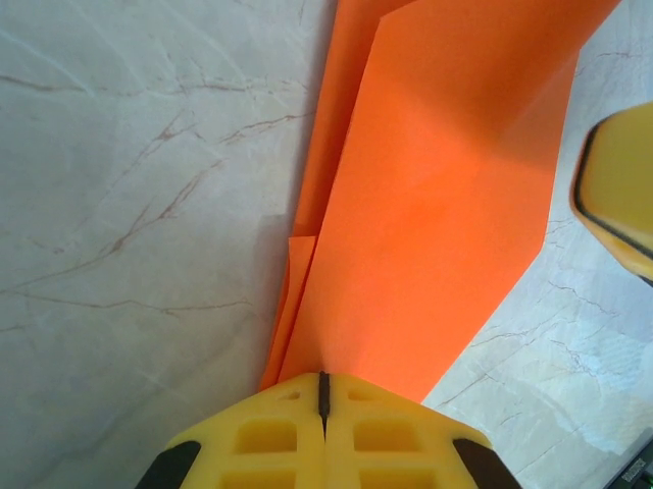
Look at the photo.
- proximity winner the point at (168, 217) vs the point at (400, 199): point at (168, 217)
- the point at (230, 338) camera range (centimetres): 7.7
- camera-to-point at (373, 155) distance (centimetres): 8.4
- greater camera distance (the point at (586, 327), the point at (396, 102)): point at (586, 327)
